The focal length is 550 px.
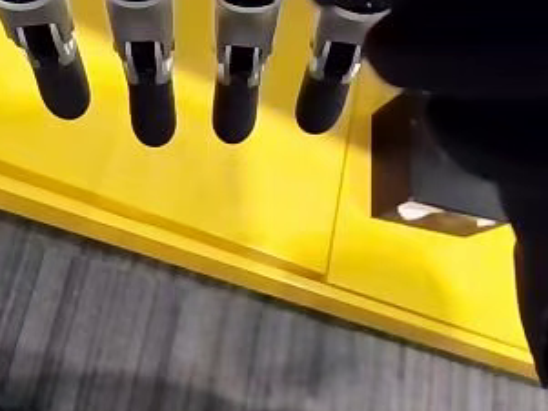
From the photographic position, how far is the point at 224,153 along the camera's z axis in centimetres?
40.0

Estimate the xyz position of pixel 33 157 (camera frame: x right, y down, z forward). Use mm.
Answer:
(-152, -30, 343)

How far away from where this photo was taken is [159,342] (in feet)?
1.830

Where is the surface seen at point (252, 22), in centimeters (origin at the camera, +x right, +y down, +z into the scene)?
(-0.6, -4.6, 14.0)

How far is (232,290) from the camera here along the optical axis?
0.606 m

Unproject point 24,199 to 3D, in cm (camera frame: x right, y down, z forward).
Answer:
(-15.8, -0.4, 34.1)

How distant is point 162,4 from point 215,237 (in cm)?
25.4

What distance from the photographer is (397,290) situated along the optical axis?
0.428 meters

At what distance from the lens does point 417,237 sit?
45.0 centimetres

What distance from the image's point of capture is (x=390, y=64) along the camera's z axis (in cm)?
7.7

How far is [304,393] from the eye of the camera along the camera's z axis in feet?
1.982

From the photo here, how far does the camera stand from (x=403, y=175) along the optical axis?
432 millimetres

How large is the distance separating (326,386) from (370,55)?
22.99 inches

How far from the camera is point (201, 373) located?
56.5 cm

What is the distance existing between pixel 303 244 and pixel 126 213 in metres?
0.129
